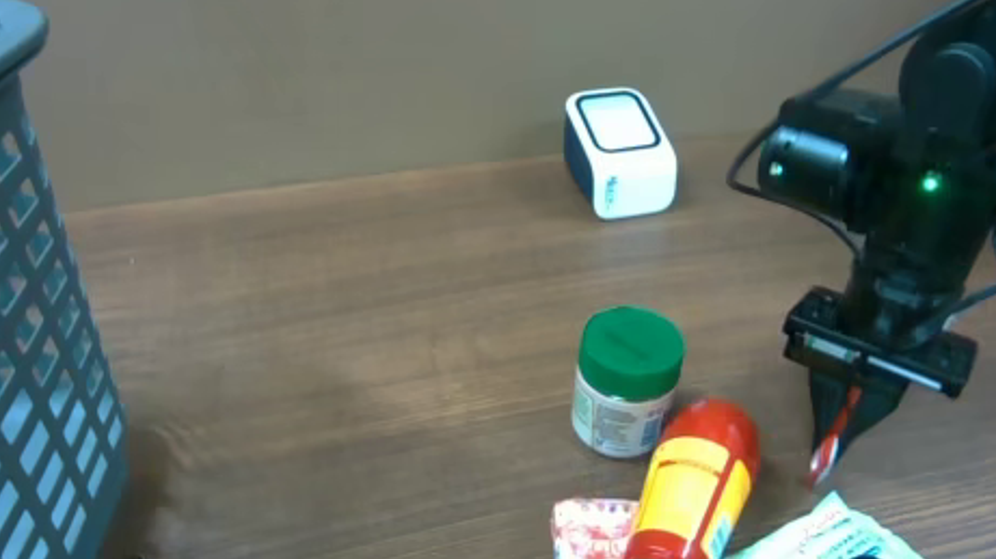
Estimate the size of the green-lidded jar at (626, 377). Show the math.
Real span: about 10.0 cm
Edge pixels: (610, 456), (640, 310)
Span in pixels = sqrt((640 - 610)^2 + (456 - 310)^2) = 149 px
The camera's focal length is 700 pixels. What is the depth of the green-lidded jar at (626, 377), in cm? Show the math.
Distance = focal length * real span / span in pixels = 700 * 10.0 / 149 = 47.0 cm
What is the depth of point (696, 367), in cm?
54.8
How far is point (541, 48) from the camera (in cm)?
73.5
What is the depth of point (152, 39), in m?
0.643
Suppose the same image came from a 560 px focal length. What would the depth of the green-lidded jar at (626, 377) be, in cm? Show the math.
Distance = focal length * real span / span in pixels = 560 * 10.0 / 149 = 37.6 cm
